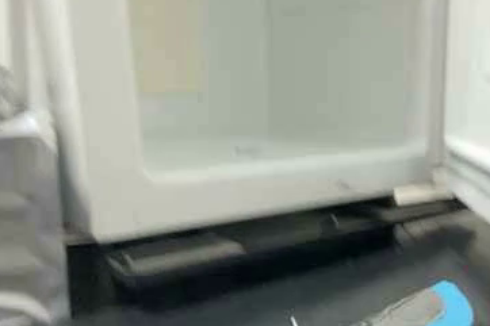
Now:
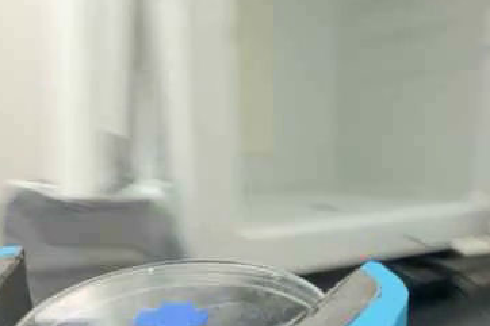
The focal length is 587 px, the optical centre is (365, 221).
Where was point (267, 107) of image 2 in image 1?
[190, 43]
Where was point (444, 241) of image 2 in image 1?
[379, 189]
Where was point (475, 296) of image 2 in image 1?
[409, 247]
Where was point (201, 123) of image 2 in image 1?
[89, 50]
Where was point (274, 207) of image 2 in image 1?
[193, 152]
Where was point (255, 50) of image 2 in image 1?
out of view
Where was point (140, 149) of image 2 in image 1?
[27, 82]
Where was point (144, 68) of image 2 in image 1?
out of view
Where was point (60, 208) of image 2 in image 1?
out of view
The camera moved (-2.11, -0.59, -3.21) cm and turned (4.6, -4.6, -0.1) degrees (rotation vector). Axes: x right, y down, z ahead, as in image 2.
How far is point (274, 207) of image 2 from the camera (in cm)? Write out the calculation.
In image 1: (193, 152)
Lens distortion: small
Corrected for the turn = (193, 152) rotated by (-4.6, 4.6, 0.1) degrees = (244, 200)
Shift in x = 244 - 274 = -30 px
Pixels from centre = 244 - 365 = -121 px
Depth = (focal length × move right - pixels from centre × move ahead) / shift = (587 × (-2.11) - (-121) × (-3.21)) / (-30) = (-1238.57 - 388.41) / (-30) = -1626.98 / (-30) = 54.2 cm
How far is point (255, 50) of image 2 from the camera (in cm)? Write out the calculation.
In image 1: out of view, so can't triangulate
Depth ≈ 71.8 cm
